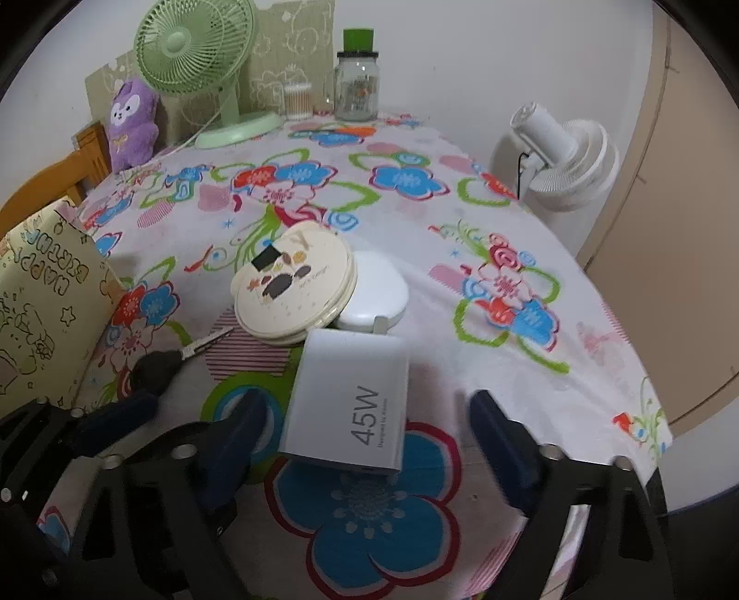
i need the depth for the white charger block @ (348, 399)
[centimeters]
10.4 centimeters
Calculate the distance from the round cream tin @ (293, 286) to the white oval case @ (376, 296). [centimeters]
4.3 centimeters
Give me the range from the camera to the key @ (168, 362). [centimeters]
13.2 centimeters
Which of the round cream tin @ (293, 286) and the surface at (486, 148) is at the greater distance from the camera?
the surface at (486, 148)
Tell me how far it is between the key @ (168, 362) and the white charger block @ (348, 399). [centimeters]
11.0 centimeters
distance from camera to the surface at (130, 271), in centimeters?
18.2 centimeters
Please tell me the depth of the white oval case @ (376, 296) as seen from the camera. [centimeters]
14.3 centimeters
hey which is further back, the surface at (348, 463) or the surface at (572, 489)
the surface at (348, 463)
